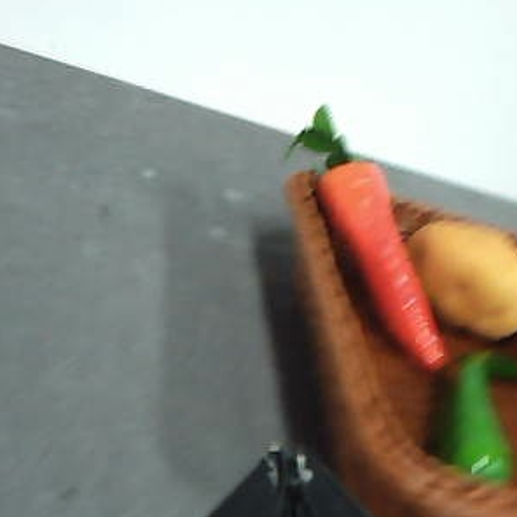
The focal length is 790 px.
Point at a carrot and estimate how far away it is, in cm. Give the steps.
Location: (381, 254)
Edges: (316, 116), (441, 366)
Apparent size = √((441 − 316)² + (366 − 116)²) = 280 px
Physical size ≈ 17.3 cm
Depth = focal length × physical size ÷ apparent size = 790 × 17.3 ÷ 280 = 48.8 cm
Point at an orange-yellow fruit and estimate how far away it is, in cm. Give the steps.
Location: (475, 280)
Edges: (456, 220), (506, 335)
Apparent size = √((506 − 456)² + (335 − 220)²) = 125 px
Physical size ≈ 7.8 cm
Depth = focal length × physical size ÷ apparent size = 790 × 7.8 ÷ 125 = 49.3 cm
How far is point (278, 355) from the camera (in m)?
0.430
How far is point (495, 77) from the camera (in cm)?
79.0
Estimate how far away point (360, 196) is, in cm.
47.1
